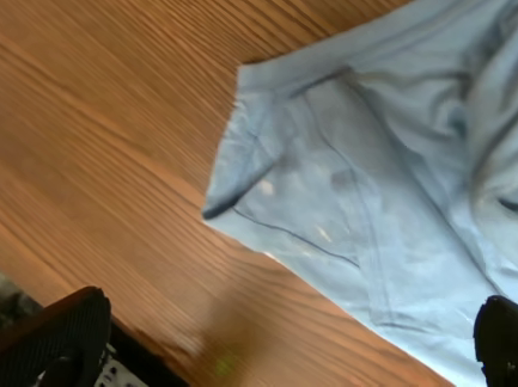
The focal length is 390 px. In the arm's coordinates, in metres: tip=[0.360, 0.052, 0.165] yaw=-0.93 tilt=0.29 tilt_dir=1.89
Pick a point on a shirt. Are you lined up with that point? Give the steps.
Shirt: pixel (426, 161)
Going straight down, the gripper lands at: (368, 136)
Error right in the image ~ 0.037 m
Error up in the image ~ -0.014 m
Image right, in the arm's axes = (cos(yaw), sin(yaw)) = (cos(-0.93), sin(-0.93)) = (0.598, -0.802)
Image up, in the arm's axes = (-sin(yaw), cos(yaw)) = (0.802, 0.598)
Move = error right * image right + error up * image up = 0.037 * (0.598, -0.802) + (-0.014) * (0.802, 0.598) = (0.011, -0.038) m
Target = tip + move = (0.360, 0.052) + (0.011, -0.038) = (0.371, 0.014) m
Distance to move = sqrt(0.011**2 + (-0.038)**2) = 0.040 m
Lined up (within 0.02 m)? 0.040 >= 0.02, so no
